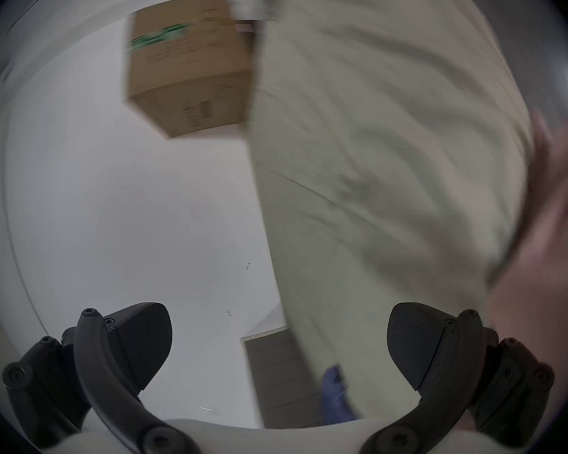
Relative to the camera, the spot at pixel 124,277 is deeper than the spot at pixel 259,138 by 332 mm.
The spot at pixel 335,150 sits 281 mm from the camera.
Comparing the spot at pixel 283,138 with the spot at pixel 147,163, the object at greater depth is the spot at pixel 147,163.
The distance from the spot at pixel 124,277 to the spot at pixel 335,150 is 1463 mm.
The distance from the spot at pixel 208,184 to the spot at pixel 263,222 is 415 mm.
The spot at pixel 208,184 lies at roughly 1105 mm from the camera.
